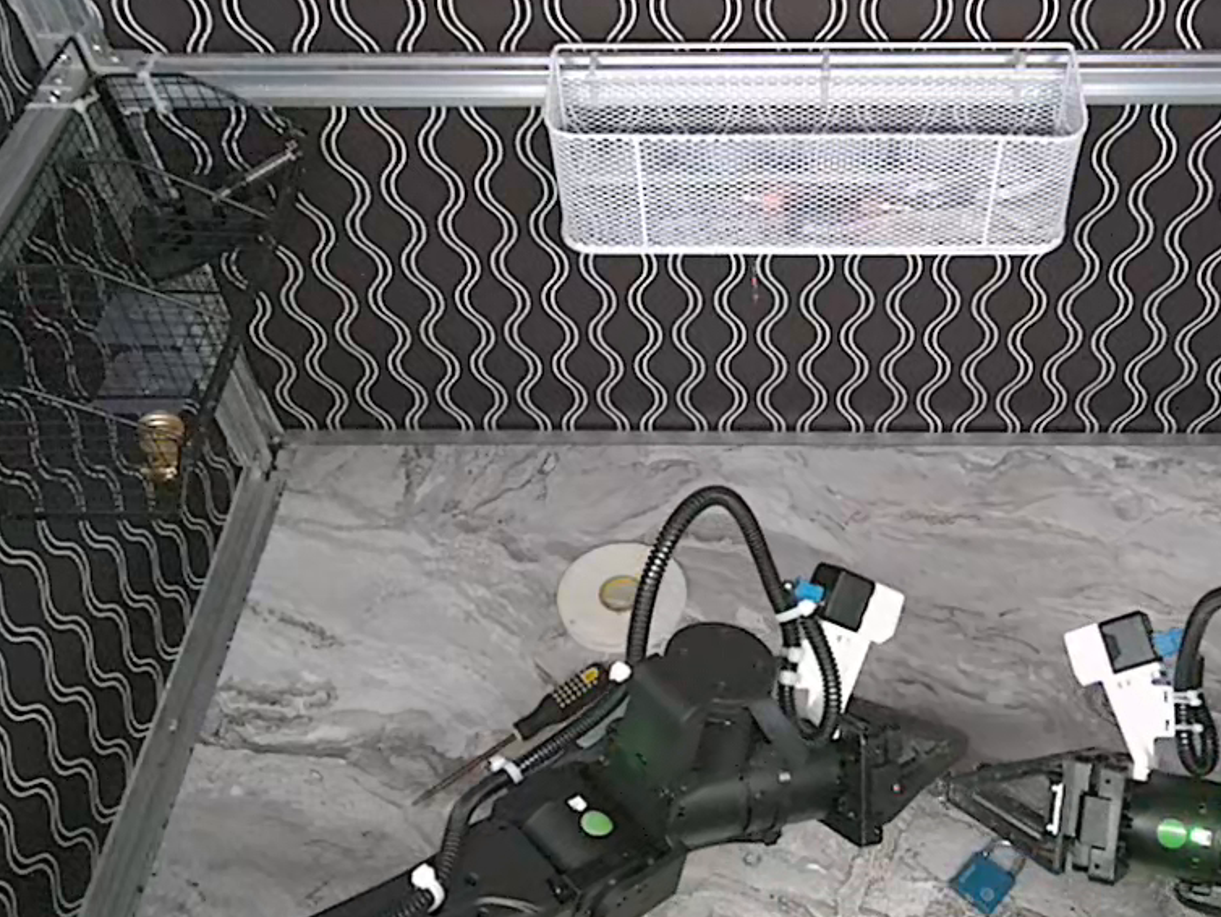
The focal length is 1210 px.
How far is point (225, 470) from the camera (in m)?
1.228
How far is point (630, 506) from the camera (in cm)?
116.8
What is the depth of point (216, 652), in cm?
108.3
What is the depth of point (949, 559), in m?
1.148
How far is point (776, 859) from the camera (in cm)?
94.1
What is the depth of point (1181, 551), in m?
1.141
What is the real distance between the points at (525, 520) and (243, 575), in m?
0.266
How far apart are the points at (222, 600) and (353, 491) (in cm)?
15.8
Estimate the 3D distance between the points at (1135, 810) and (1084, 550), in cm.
53.1
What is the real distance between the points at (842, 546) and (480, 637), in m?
0.343
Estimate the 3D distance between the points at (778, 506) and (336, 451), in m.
0.453
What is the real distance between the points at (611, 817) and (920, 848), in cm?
41.9
